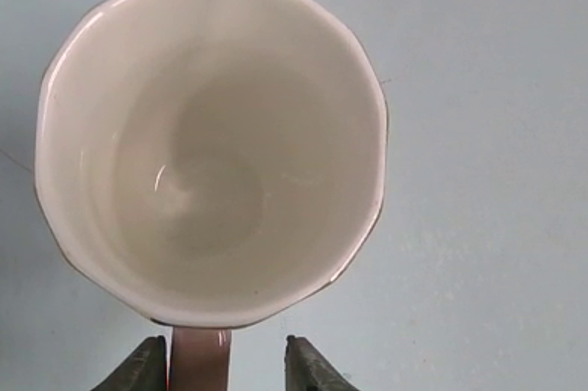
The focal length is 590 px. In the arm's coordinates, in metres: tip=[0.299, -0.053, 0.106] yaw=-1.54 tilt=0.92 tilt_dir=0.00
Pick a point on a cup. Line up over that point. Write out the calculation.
Cup: pixel (214, 119)
Spot straight below the gripper: (226, 351)
Error right in the picture ≈ -0.003 m
Error up in the picture ≈ 0.075 m
Picture right, in the arm's axes = (cos(yaw), sin(yaw)) = (cos(-1.54), sin(-1.54)) = (0.031, -1.000)
Picture up, in the arm's axes = (-sin(yaw), cos(yaw)) = (1.000, 0.031)
Move = error right · picture right + error up · picture up = -0.003 · (0.031, -1.000) + 0.075 · (1.000, 0.031) = (0.075, 0.005) m
Goal = tip + move = (0.299, -0.053) + (0.075, 0.005) = (0.374, -0.048) m
Distance to move = √(0.075² + 0.005²) = 0.075 m
Lined up already (within 0.02 m)? 0.075 ≥ 0.02, so no
